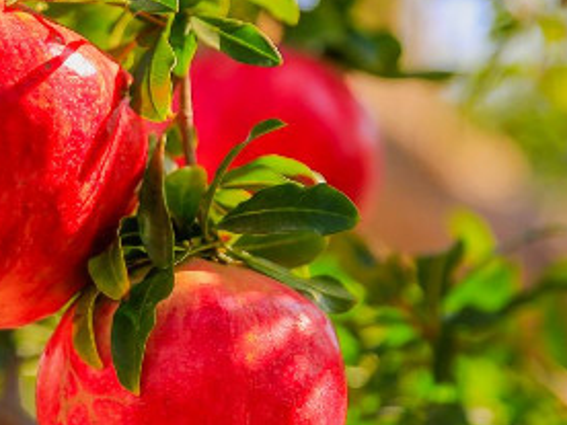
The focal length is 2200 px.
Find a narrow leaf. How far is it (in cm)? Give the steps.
Location: (138, 325)
Opposite edges: (122, 384), (157, 267)
Size in the image = √((157 - 122)² + (384 - 267)²) = 122 px
Actual size ≈ 2.6 cm
Distance from the camera = focal length × actual size / size in the image = 2200 × 2.6 / 122 = 46.9 cm
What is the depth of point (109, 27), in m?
0.581
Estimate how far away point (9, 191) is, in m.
0.471
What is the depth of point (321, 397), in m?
0.491
